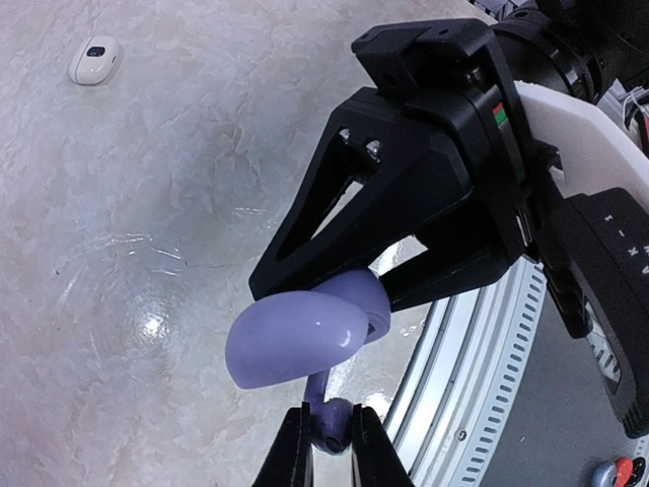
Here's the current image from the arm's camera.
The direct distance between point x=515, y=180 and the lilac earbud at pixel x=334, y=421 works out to 3.5 in.
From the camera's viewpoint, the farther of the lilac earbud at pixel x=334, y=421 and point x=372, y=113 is point x=372, y=113.
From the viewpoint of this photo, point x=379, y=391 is 11.0 in away.
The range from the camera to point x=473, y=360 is 11.9 in.
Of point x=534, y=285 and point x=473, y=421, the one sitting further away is point x=534, y=285.
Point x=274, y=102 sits 12.0 in from the camera.
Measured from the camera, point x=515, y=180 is 3.9 in away.
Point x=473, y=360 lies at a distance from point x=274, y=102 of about 11.7 in.
